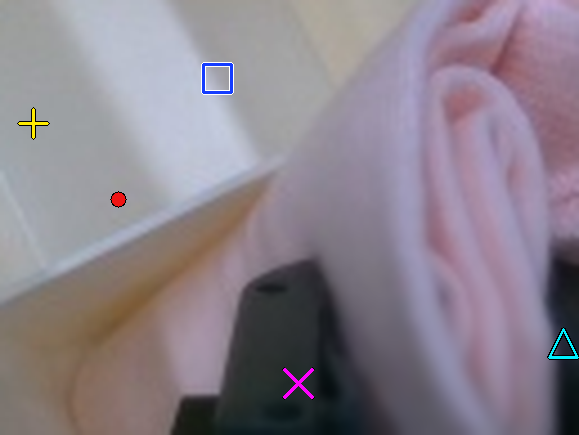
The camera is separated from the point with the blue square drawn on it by 6.4 inches.
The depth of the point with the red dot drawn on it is 6.1 inches.
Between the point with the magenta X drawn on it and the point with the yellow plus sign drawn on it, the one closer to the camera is the point with the magenta X drawn on it.
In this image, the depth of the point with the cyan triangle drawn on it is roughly 3.3 inches.
